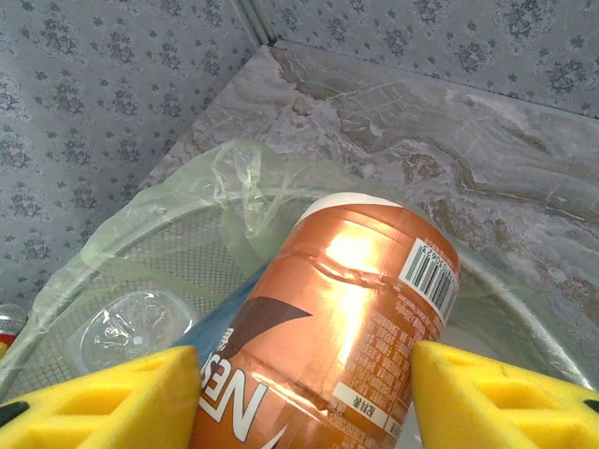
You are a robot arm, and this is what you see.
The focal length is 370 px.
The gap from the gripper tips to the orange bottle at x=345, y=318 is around seventeen millimetres.
